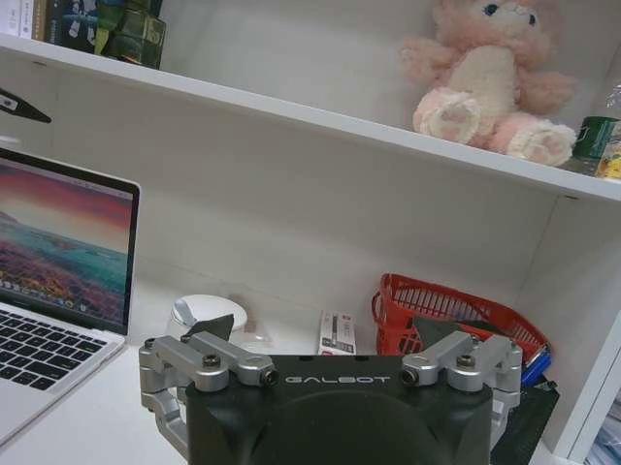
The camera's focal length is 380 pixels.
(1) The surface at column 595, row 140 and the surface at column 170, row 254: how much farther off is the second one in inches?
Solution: about 11.3 in
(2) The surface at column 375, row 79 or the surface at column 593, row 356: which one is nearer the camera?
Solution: the surface at column 593, row 356
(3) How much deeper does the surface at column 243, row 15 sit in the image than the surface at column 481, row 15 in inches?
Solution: about 5.6 in
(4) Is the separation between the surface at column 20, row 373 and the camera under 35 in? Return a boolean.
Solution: true
